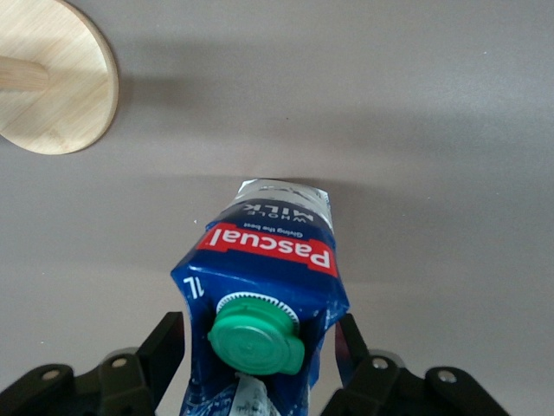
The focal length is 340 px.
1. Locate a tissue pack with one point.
This image doesn't seem to have a tissue pack in it.
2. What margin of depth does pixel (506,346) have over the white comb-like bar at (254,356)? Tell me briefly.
I'd need a view that shows the white comb-like bar, and this one doesn't.
